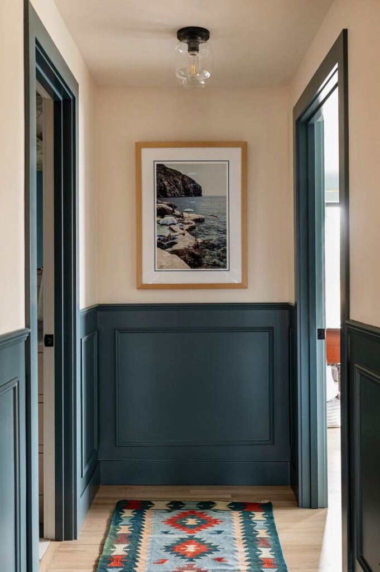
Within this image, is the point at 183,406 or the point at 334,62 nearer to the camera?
the point at 334,62

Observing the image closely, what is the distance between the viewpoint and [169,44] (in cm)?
284

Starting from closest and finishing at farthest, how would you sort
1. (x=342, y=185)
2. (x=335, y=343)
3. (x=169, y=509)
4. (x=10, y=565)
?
(x=10, y=565) < (x=342, y=185) < (x=169, y=509) < (x=335, y=343)

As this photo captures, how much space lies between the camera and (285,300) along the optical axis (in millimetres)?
3512

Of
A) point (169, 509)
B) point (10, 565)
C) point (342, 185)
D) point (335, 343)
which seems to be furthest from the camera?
point (335, 343)

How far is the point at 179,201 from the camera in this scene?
3471 mm

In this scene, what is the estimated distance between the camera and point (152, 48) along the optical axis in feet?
9.43

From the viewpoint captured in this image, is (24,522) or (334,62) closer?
(24,522)

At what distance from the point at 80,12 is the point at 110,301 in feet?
5.44

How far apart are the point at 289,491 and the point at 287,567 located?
90 cm

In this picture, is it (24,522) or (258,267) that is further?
(258,267)

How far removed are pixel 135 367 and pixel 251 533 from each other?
1192mm

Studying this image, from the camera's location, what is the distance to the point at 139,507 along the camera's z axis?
10.3 feet

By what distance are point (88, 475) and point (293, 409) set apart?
1265 mm

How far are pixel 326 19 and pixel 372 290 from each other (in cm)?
136

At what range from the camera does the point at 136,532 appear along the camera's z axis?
283 centimetres

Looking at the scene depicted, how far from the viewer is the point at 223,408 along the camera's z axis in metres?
3.50

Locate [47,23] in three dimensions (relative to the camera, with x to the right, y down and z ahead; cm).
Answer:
(-59, -108, 231)

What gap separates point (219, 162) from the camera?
3.47m

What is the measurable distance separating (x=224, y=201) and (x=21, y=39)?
177 centimetres

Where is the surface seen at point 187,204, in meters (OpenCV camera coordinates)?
(-0.02, -0.50, 3.47)

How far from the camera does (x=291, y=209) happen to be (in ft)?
11.3

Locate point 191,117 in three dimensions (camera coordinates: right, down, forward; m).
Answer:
(0.01, -1.05, 3.50)
